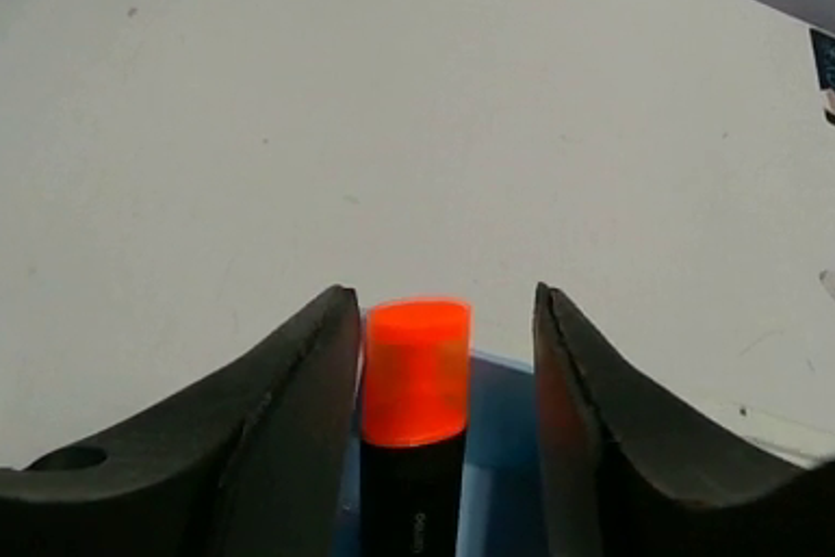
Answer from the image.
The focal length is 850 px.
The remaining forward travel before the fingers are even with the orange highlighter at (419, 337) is 0.8 in.
